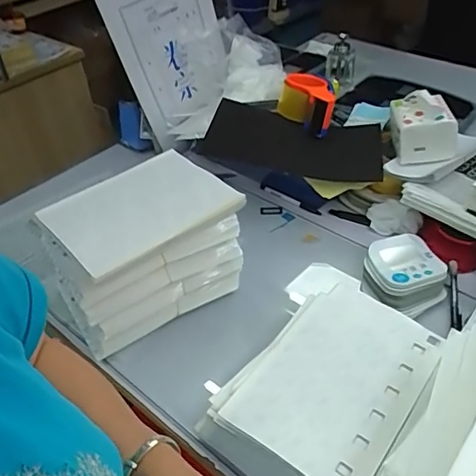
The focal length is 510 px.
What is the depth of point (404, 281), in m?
0.712
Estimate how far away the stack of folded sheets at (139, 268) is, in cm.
69.2
